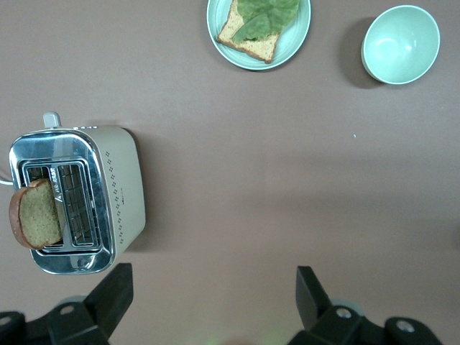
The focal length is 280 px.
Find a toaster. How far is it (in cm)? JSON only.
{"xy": [90, 163], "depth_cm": 44.4}
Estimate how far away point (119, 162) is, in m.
0.51
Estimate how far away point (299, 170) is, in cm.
61.2
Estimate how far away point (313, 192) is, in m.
0.62
